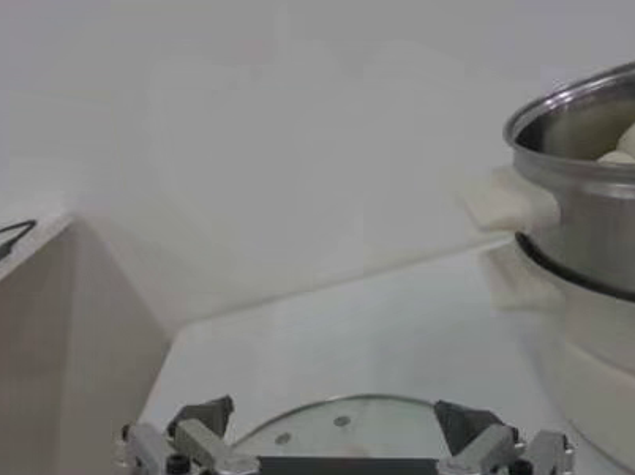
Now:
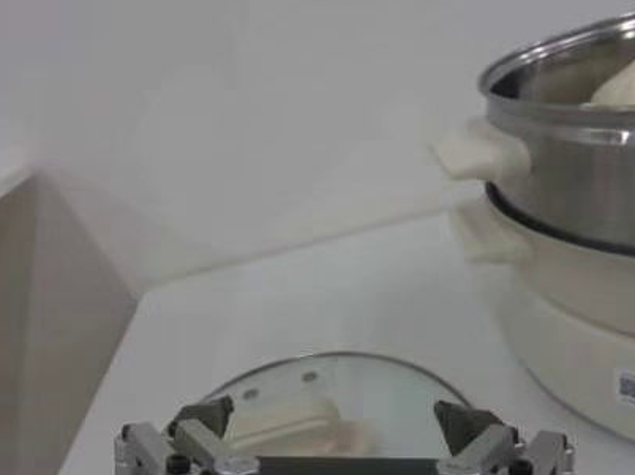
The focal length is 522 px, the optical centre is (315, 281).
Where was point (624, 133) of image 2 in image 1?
out of view
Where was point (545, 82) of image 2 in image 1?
[571, 125]
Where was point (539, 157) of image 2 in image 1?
[568, 208]
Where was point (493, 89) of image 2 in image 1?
[519, 138]
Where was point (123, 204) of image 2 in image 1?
[158, 247]
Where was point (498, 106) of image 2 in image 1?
[525, 157]
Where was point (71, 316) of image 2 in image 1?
[108, 355]
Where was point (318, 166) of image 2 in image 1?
[346, 207]
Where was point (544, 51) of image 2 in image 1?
[568, 96]
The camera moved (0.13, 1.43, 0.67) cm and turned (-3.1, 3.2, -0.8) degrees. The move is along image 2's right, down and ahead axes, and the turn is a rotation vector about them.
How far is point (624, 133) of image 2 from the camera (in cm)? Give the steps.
Match in image 1: out of view, so can't triangulate
Estimated depth ≈ 23.0 cm
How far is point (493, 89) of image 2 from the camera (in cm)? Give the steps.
Match in image 1: (519, 138)
Lens distortion: small
With the camera's turn undone = (519, 138) rotated by (3.1, -3.2, 0.8) degrees = (491, 113)
Disparity in y = 113 - 89 = 24 px
Pixels from centre = 113 - 281 = -168 px
Depth = (focal length × move down - pixels from centre × move ahead) / disparity = (522 × 1.43 - (-168) × 0.67) / 24 = (746.46 - (-112.56)) / 24 = 859.02 / 24 = 35.8 cm
